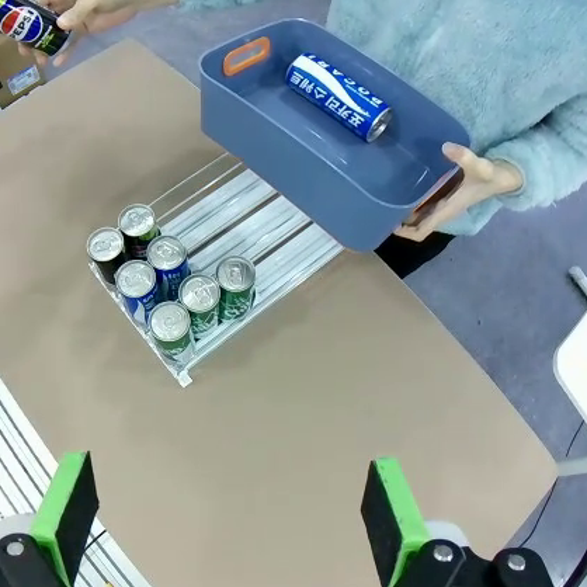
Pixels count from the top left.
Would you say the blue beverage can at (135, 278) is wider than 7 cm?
No
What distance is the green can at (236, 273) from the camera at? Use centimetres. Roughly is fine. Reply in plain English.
As far as I can tell, the green can at (236, 273) is 64 cm from the camera.
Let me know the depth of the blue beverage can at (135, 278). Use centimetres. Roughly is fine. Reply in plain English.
From the lens, the blue beverage can at (135, 278) is about 63 cm away.
